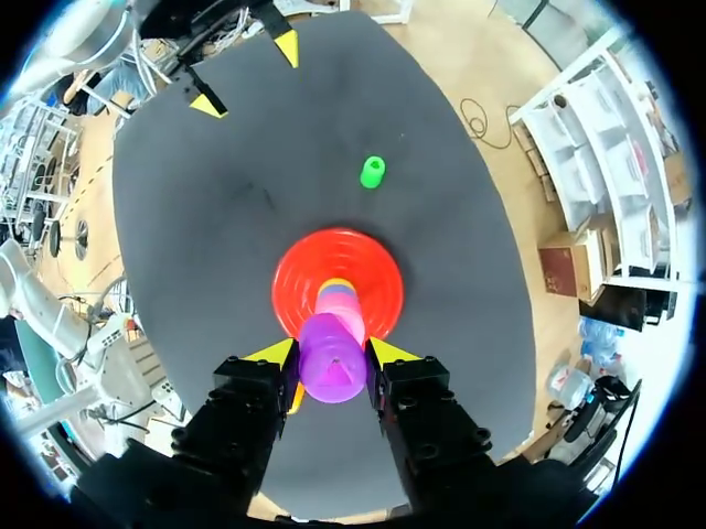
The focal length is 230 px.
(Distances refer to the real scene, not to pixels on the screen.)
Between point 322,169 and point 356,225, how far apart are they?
92 millimetres

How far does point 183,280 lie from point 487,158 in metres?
1.421

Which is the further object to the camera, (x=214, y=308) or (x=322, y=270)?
(x=214, y=308)

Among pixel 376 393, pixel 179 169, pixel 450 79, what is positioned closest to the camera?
pixel 376 393

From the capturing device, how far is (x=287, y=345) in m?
0.104

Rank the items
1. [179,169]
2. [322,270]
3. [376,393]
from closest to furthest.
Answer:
[376,393]
[322,270]
[179,169]

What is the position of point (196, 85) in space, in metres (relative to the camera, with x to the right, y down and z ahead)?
(-0.143, -0.172, 0.151)

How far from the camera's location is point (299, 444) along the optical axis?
31.7cm

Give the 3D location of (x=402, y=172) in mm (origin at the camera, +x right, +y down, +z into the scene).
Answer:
(87, -119, 304)

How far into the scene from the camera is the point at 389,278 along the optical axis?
0.952ft

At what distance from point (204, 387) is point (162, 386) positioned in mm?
294

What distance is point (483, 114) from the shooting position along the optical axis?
1023 mm

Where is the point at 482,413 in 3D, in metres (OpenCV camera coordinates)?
(0.274, 0.301, 0.310)

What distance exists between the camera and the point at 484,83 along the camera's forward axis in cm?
101.4

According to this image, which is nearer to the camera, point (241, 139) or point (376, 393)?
point (376, 393)

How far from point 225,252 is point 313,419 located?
29.9cm

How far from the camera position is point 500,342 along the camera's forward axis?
30.5 centimetres

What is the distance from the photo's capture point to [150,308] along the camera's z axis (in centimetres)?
31.8

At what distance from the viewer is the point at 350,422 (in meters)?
0.313

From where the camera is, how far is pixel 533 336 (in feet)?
0.997

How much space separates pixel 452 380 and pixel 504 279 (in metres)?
0.184

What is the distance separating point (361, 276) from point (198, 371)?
329 millimetres

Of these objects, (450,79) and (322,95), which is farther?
(450,79)
